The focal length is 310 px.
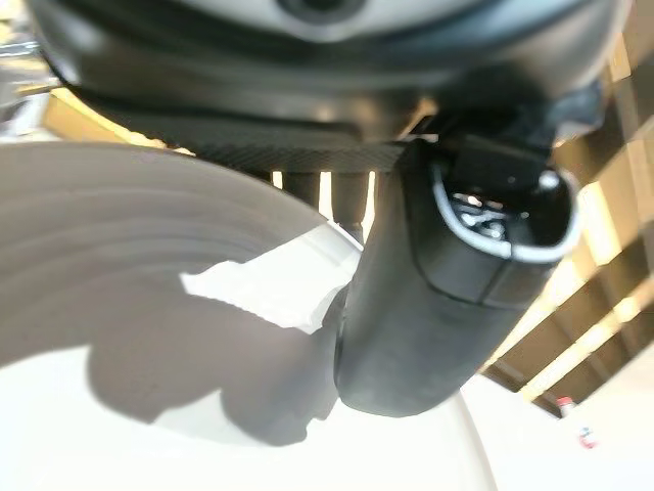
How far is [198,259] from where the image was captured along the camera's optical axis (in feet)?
0.31

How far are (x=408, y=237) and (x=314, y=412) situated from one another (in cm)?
7.2

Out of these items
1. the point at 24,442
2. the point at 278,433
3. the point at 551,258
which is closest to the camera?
the point at 551,258

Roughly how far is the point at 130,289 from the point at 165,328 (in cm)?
1.5

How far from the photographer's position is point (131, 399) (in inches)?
3.33

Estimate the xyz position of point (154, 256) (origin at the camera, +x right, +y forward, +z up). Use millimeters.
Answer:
(-54, 90, 1)

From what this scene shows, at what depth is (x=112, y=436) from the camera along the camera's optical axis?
3.11 inches

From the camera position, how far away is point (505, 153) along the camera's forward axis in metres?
0.05

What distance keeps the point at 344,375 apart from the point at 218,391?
0.04 meters

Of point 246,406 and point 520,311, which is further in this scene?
point 246,406

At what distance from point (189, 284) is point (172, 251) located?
12 millimetres

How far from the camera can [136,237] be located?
0.09m

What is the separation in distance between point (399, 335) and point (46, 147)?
8.4 centimetres

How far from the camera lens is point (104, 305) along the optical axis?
85mm

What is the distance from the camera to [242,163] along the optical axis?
0.08 metres

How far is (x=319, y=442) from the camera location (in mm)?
95

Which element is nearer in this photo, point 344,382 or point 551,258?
point 551,258

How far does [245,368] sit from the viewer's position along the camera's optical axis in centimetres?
9.7

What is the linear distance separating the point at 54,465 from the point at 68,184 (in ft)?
0.21

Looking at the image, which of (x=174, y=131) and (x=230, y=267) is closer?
(x=174, y=131)

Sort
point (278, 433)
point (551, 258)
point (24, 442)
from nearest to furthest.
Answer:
point (551, 258) → point (24, 442) → point (278, 433)

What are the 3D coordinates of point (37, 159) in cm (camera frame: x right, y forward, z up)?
(-6.5, 6.6, 2.1)

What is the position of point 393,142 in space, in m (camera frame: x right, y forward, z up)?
(0.011, 0.064, 0.024)
